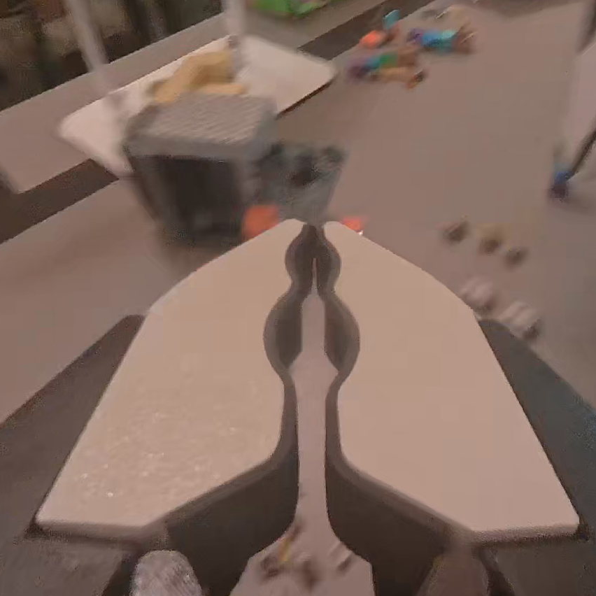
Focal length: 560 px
Question: Based on this photo, what's the distance between the surface at (359, 75) and the surface at (338, 228)?
A: 303 millimeters B: 679 millimeters C: 453 millimeters D: 1017 millimeters
Answer: C: 453 millimeters

Question: Based on this photo, what's the distance between the surface at (8, 268) and the surface at (591, 382)?
A: 178 millimeters B: 262 millimeters C: 121 millimeters D: 386 millimeters
Answer: D: 386 millimeters

Question: Based on this photo, what's the distance between the surface at (505, 368) and the surface at (500, 180)?
A: 174 millimeters B: 86 millimeters C: 352 millimeters
Answer: C: 352 millimeters

Question: Tell me how far into the scene the surface at (8, 268) sits, measured from the camera.
A: 145 millimeters B: 412 millimeters C: 245 millimeters
Answer: B: 412 millimeters

Question: Which is nearest the camera out of the surface at (359, 75) and the surface at (518, 464)?
A: the surface at (518, 464) B: the surface at (359, 75)
Answer: A: the surface at (518, 464)

Question: Relative to the camera, is the surface at (505, 368) farther off than the surface at (500, 180)?
A: No B: Yes
Answer: A: No

Question: i need the depth for the surface at (591, 382)
A: 1013 millimeters B: 544 millimeters C: 157 millimeters D: 293 millimeters
Answer: D: 293 millimeters

